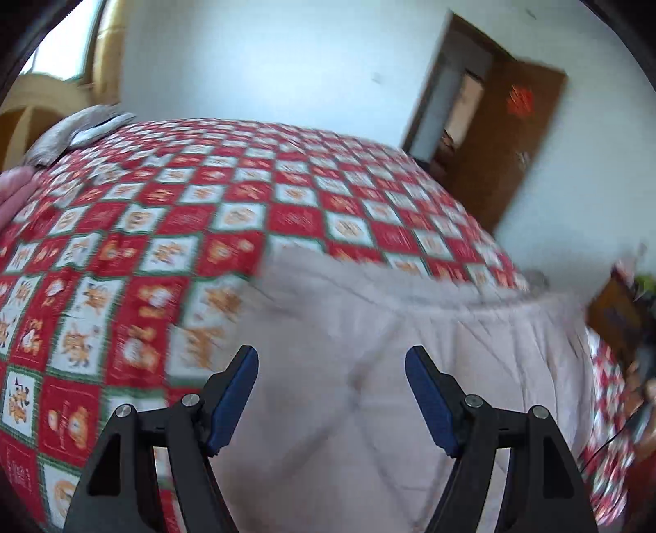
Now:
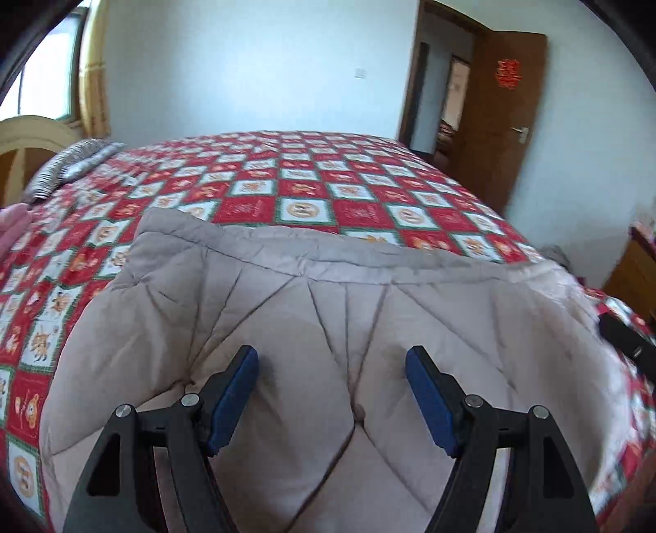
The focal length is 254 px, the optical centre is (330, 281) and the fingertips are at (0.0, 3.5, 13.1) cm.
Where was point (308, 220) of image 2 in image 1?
[355, 241]
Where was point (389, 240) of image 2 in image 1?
[421, 268]
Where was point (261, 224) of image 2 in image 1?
[317, 239]
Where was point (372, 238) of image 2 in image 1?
[408, 265]
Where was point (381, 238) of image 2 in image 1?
[414, 265]
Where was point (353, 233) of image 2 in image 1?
[392, 257]
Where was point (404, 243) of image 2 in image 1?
[430, 271]
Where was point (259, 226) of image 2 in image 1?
[317, 243]
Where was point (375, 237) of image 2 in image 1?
[410, 264]
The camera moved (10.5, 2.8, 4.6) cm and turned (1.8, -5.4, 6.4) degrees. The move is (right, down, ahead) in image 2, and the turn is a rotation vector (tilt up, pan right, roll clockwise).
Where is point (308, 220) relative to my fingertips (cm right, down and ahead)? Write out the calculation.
Match in image 1: (355, 241)
Lens distortion: small
With the camera's turn undone = (355, 241) rotated by (-1.8, 5.4, -6.4) degrees = (375, 245)
Disparity in x = 375 - 308 = 67 px
Pixels from centre = 375 - 330 = 45 px
Depth = (focal length * move right - pixels from centre * move ahead) / disparity = (254 * 10.5 - 45 * 4.6) / 67 = (2667 - 207) / 67 = 2460 / 67 = 36.7 cm
Right of the camera ~ -3.2 cm
Down from the camera ~ -9.1 cm
Offset = (right, down, depth) - fingertips = (-3.2, -9.1, 36.7) - (0.0, 3.5, 13.1) = (-3.2, -12.6, 23.6) cm
Between the fingers? no
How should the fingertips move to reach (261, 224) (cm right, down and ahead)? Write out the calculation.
Match in image 1: (317, 239)
Lens distortion: small
With the camera's turn undone = (317, 239) rotated by (-1.8, 5.4, -6.4) degrees = (337, 248)
Disparity in x = 337 - 261 = 76 px
Pixels from centre = 337 - 330 = 7 px
Depth = (focal length * move right - pixels from centre * move ahead) / disparity = (254 * 10.5 - 7 * 4.6) / 76 = (2667 - 32.2) / 76 = 2634.8 / 76 = 34.7 cm
Right of the camera ~ -9.9 cm
Down from the camera ~ -8.3 cm
Offset = (right, down, depth) - fingertips = (-9.9, -8.3, 34.7) - (0.0, 3.5, 13.1) = (-9.9, -11.8, 21.6) cm
Between the fingers? no
